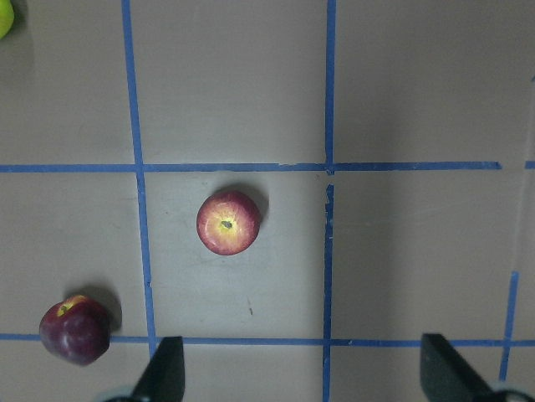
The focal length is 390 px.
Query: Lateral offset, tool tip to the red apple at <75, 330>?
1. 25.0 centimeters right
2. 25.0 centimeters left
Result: 2
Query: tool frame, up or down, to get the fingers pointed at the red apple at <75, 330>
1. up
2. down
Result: 2
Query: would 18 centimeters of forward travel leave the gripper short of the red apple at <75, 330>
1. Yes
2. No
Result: 1
